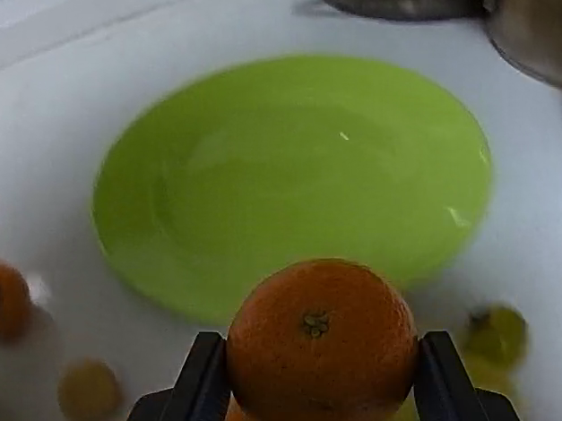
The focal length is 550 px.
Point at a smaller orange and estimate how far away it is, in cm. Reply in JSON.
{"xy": [12, 314], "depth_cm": 23.4}
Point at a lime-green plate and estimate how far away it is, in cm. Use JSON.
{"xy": [271, 165], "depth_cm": 32.0}
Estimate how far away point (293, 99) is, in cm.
36.4
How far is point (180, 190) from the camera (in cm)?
30.9
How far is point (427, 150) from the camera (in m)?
0.309
